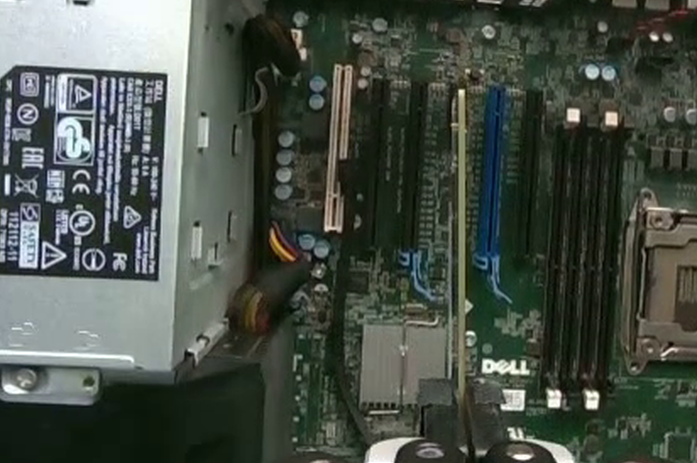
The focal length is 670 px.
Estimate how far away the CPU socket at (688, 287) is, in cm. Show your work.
Real size ≈ 8.2 cm
Edge pixels: (687, 360), (691, 211)
Size in the image = sqrt((691 - 687)^2 + (360 - 211)^2) = 149 px
Distance = focal length * real size / size in the image = 670 * 8.2 / 149 = 36.9 cm
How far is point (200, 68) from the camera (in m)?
0.222
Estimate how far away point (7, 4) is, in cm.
20.0
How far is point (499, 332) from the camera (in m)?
0.361
